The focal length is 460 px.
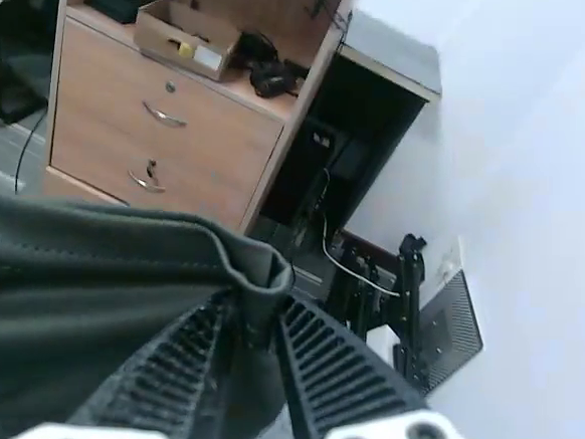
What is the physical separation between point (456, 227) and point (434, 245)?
0.109 metres

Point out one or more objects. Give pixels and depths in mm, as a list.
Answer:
- wooden drawer cabinet (150,136): 955 mm

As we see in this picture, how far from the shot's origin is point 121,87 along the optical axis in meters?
0.906

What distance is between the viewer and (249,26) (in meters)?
0.998

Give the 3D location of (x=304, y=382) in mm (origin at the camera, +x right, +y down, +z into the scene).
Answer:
(2, 33, 92)

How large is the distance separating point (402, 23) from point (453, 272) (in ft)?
2.483

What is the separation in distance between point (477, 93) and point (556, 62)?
0.690 ft

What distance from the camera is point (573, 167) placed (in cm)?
100.2

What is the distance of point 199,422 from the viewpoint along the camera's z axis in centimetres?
8.6

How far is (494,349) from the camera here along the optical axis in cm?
95.0

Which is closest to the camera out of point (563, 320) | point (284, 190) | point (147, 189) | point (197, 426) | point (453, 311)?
point (197, 426)

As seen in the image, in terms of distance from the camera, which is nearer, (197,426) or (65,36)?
(197,426)

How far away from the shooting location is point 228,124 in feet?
2.990

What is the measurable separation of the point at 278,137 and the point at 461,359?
2.105 feet

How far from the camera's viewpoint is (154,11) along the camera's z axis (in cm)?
88.6

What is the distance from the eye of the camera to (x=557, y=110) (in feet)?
3.853

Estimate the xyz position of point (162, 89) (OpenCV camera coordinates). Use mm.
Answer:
(-256, -255, 897)

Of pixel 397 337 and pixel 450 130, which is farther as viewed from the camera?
pixel 450 130
